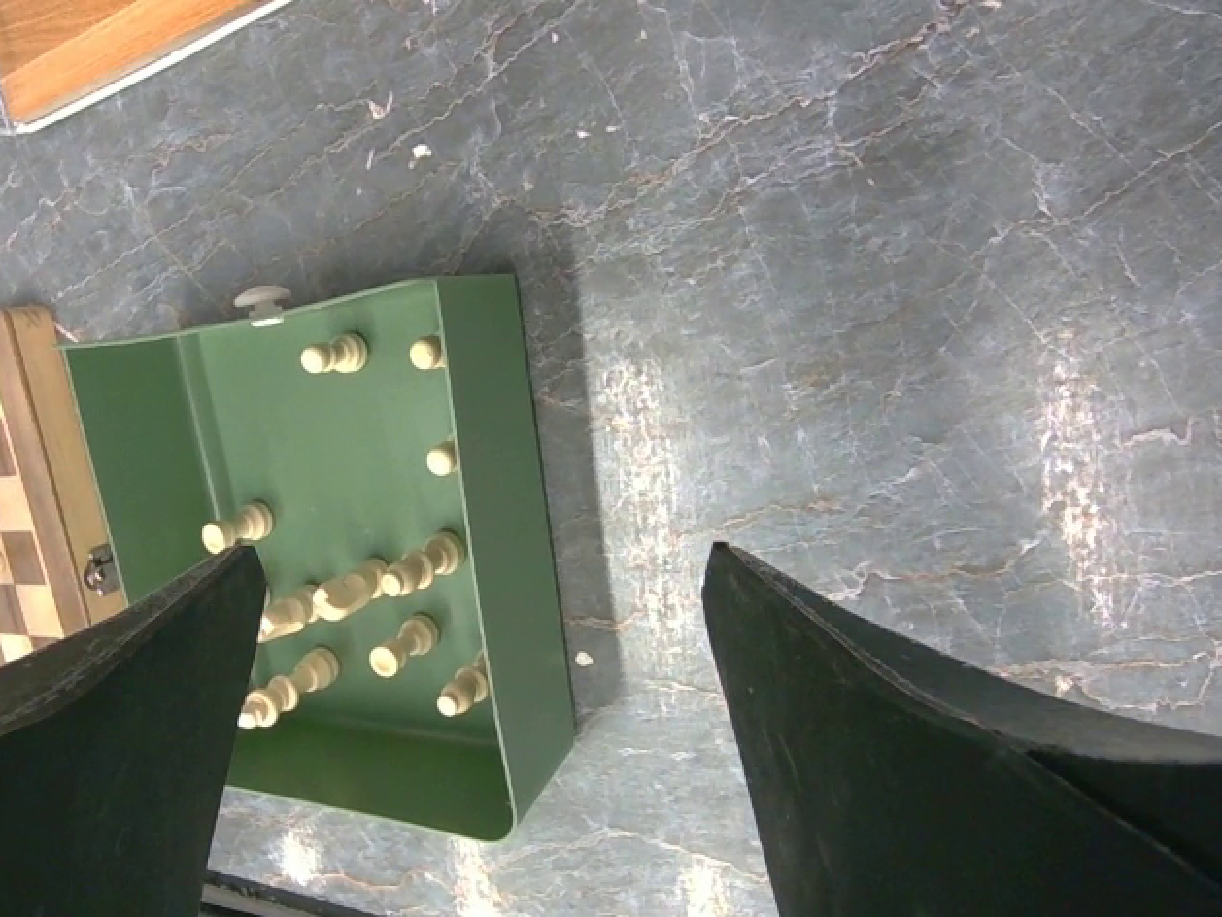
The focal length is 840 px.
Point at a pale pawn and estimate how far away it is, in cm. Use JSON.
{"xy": [418, 632], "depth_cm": 35.4}
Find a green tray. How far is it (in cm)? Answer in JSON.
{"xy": [218, 428], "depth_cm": 39.4}
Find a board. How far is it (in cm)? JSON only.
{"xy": [6, 612], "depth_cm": 47.7}
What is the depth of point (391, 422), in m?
0.345
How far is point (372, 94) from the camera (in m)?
0.316
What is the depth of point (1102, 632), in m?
0.244
